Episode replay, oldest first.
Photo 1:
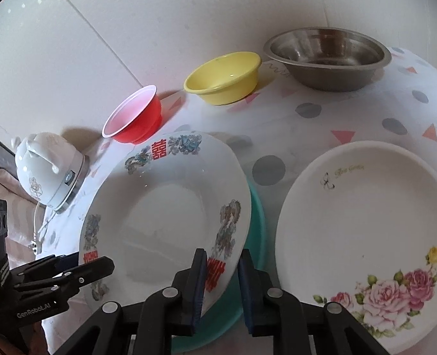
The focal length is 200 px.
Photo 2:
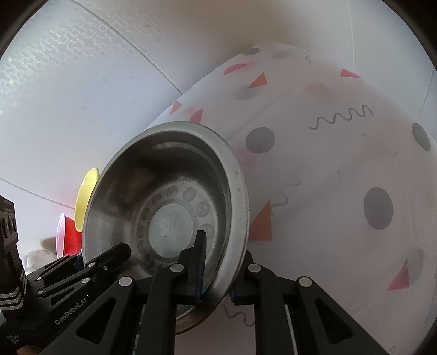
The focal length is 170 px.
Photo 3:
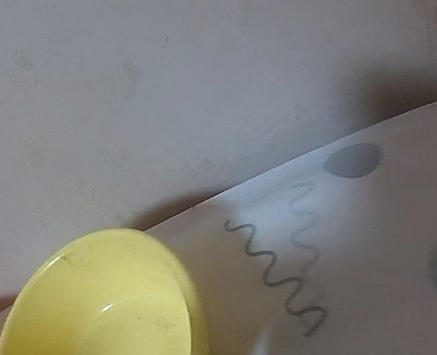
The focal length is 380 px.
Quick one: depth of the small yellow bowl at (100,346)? Around 0.176 meters.
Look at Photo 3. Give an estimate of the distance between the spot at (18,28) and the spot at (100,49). Straight line: 0.037 meters.
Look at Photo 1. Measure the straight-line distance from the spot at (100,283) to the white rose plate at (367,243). approx 0.237 meters
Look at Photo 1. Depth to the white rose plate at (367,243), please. 0.111 meters, roughly.
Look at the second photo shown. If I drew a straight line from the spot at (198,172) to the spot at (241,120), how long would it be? 0.126 meters
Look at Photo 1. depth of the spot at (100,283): 0.145 meters, roughly.
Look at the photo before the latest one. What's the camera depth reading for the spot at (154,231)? 0.164 meters from the camera.
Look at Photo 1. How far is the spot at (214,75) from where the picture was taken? The camera is 0.323 meters from the spot at (214,75).
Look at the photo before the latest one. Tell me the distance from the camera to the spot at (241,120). Roughly 0.229 meters from the viewpoint.
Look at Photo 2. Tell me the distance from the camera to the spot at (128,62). Estimated at 0.194 meters.
